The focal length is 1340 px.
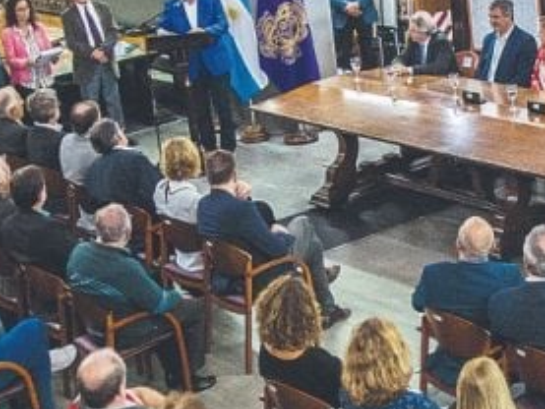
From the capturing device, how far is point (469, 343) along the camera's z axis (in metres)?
5.61

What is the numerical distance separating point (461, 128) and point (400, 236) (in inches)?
35.7

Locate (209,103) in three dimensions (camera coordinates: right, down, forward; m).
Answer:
(-0.52, -0.84, 11.14)

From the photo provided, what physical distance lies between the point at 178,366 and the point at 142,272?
66 centimetres

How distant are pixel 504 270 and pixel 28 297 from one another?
265 centimetres

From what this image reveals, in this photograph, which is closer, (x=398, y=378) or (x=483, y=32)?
(x=398, y=378)

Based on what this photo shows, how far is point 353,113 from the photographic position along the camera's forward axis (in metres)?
9.03

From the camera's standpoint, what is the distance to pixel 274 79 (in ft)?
38.7

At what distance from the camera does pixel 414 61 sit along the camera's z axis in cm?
1035

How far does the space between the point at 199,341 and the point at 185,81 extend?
13.1 ft

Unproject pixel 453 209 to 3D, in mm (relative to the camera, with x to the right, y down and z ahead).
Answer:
(1244, 36, 9220)

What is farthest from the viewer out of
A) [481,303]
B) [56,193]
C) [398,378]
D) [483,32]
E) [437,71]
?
[483,32]

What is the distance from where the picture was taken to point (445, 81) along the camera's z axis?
9513mm

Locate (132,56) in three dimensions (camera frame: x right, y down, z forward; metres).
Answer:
(-1.24, -1.31, 11.91)

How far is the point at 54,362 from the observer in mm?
6517

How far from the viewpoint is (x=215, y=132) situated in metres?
11.4

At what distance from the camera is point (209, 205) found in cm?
689

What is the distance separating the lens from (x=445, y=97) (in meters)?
9.13

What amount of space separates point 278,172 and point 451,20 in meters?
3.09

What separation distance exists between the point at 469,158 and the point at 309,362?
2.94 meters

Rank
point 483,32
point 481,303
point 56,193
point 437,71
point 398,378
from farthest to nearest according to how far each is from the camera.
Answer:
point 483,32 → point 437,71 → point 56,193 → point 481,303 → point 398,378

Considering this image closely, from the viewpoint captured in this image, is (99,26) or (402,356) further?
(99,26)
